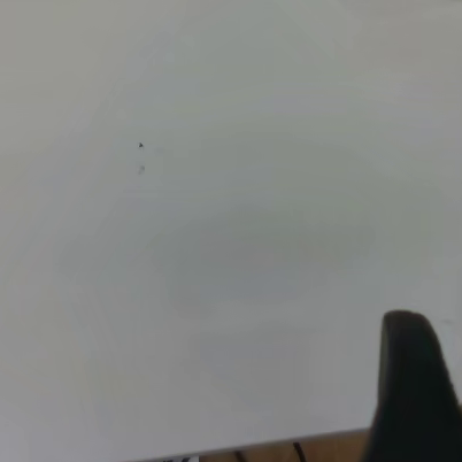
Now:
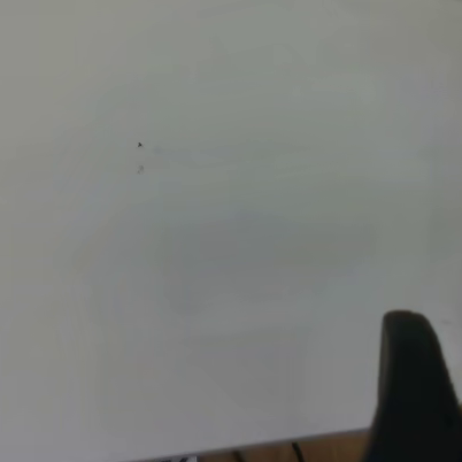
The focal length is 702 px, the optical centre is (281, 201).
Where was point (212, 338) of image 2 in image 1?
[213, 338]
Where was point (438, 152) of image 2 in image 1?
[439, 152]
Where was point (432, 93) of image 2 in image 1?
[433, 93]
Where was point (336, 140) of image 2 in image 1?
[337, 141]
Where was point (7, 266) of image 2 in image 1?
[9, 266]
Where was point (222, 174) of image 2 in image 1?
[223, 174]
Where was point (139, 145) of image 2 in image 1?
[140, 146]
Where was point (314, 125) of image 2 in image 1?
[315, 126]
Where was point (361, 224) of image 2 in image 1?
[362, 225]
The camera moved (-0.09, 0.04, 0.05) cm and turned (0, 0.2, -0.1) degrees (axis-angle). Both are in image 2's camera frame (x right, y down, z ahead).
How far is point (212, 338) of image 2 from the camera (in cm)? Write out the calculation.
Match in image 1: (213, 338)
Lens distortion: small
Corrected for the turn = (213, 338) rotated by (0, -0.2, 0.1) degrees = (210, 338)
Shift in x = 210 - 212 = -2 px, too small to triangulate
Depth by eye ≈ 48.6 cm
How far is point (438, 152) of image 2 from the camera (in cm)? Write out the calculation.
Match in image 1: (439, 152)
Lens distortion: small
Corrected for the turn = (439, 152) rotated by (0, -0.2, 0.1) degrees = (437, 152)
Shift in x = 437 - 438 = -1 px, too small to triangulate
Depth by eye ≈ 54.2 cm
